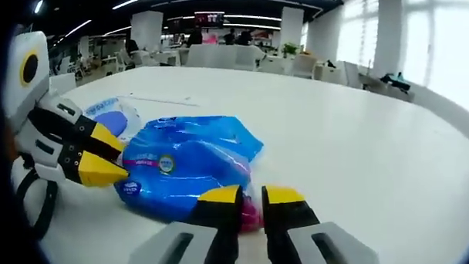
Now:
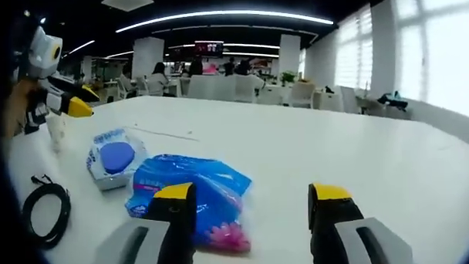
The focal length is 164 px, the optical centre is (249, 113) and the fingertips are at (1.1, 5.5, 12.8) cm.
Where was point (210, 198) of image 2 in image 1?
[213, 167]
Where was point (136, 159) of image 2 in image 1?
[129, 127]
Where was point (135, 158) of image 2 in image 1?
[127, 127]
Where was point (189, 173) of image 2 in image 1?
[189, 141]
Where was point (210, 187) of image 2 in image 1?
[213, 154]
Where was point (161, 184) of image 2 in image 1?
[156, 156]
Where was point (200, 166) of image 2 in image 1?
[201, 132]
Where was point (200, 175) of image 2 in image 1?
[201, 141]
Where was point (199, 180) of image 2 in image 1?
[200, 146]
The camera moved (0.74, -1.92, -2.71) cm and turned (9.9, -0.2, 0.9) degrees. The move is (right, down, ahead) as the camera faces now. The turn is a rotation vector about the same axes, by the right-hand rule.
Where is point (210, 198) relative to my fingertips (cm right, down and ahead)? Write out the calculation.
In image 1: (213, 167)
Lens distortion: too large to triangulate
Estimated depth ≈ 13.4 cm
Right of the camera ≈ -3.6 cm
Down from the camera ≈ 7.9 cm
Offset = (right, down, depth) - fingertips = (-3.6, 7.9, 13.4) - (1.1, 5.5, 12.8) = (-4.7, 2.4, 0.6) cm
Between the fingers? no
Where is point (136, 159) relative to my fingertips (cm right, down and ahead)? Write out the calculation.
In image 1: (129, 127)
Lens distortion: too large to triangulate
Estimated depth ≈ 23.0 cm
Right of the camera ≈ -19.7 cm
Down from the camera ≈ 8.0 cm
Offset = (right, down, depth) - fingertips = (-19.7, 8.0, 23.0) - (1.1, 5.5, 12.8) = (-20.8, 2.5, 10.2) cm
Between the fingers? no
